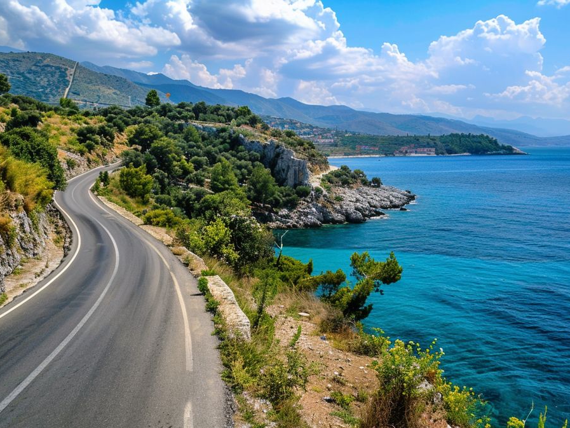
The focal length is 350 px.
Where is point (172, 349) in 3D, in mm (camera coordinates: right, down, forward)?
(-3294, 3963, 10161)

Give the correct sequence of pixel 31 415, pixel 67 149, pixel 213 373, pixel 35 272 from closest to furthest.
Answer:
pixel 31 415
pixel 213 373
pixel 35 272
pixel 67 149

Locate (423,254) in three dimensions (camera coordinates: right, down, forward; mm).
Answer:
(18289, 5275, 45506)

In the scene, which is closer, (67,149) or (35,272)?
(35,272)

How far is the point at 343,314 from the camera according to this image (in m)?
18.7

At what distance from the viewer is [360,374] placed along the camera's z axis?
11831 millimetres

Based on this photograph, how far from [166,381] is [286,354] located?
3497mm

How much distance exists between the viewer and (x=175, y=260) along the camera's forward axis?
21652 millimetres

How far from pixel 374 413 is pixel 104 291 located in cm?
1239

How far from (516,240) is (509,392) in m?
38.9

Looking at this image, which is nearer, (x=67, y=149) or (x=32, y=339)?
(x=32, y=339)

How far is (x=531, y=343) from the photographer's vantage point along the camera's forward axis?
893 inches

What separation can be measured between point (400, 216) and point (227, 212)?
172 ft

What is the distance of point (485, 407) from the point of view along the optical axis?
642 inches

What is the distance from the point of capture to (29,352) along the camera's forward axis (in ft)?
31.4

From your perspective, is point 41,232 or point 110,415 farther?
point 41,232

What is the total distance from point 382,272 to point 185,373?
13.7 m

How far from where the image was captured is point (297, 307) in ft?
62.4

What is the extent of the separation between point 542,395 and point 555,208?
219 feet

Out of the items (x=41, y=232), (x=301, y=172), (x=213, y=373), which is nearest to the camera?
(x=213, y=373)

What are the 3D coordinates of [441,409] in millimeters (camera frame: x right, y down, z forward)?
(4797, 5979, 10532)

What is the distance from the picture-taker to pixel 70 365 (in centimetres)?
894

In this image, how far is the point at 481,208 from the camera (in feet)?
239
